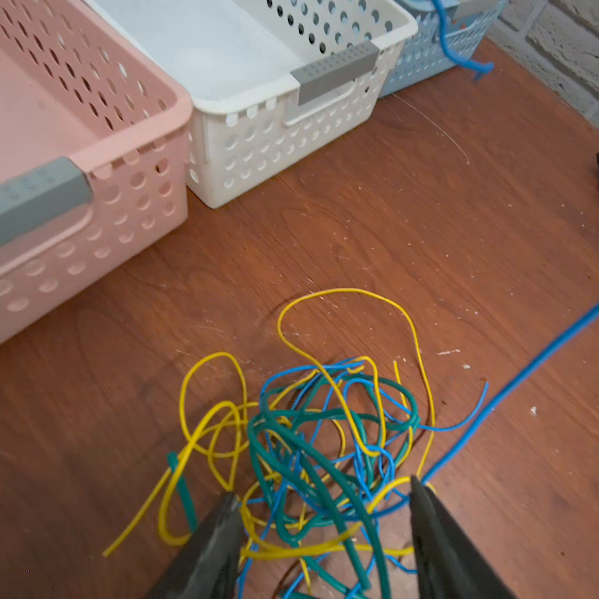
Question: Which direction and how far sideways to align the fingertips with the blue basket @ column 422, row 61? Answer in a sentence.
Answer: The horizontal offset in the image from the tool tip to the blue basket @ column 422, row 61 is 9.5 centimetres right.

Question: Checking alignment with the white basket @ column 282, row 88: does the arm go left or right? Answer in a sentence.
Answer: With the gripper as reference, the white basket @ column 282, row 88 sits to the left.

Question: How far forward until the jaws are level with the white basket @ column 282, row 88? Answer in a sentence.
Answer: Moving straight along its axis, the tool tip reaches the level of the white basket @ column 282, row 88 after 15.5 centimetres.

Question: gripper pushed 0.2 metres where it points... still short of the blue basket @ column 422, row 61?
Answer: yes

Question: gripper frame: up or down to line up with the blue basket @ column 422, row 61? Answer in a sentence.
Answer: To aim directly at the blue basket @ column 422, row 61, the end effector must shift, in its own frame, up.

